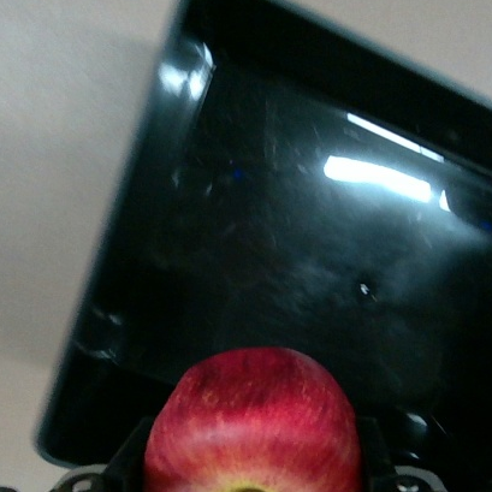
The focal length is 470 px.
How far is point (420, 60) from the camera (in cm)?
32.1
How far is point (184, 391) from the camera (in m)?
0.14
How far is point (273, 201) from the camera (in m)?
0.34
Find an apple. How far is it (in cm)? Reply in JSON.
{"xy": [253, 452], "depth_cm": 12.0}
